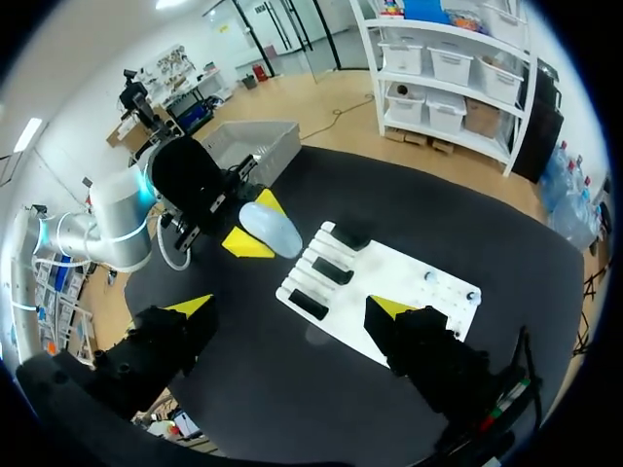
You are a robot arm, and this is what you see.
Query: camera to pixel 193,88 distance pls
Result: It's about 281.3 centimetres away.
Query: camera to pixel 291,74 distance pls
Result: It's about 321.0 centimetres away.
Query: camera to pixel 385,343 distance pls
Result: It's about 7.6 centimetres away.
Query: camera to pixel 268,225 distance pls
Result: It's about 14.8 centimetres away.
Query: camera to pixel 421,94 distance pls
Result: It's about 107.5 centimetres away.
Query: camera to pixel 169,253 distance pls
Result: It's about 46.5 centimetres away.
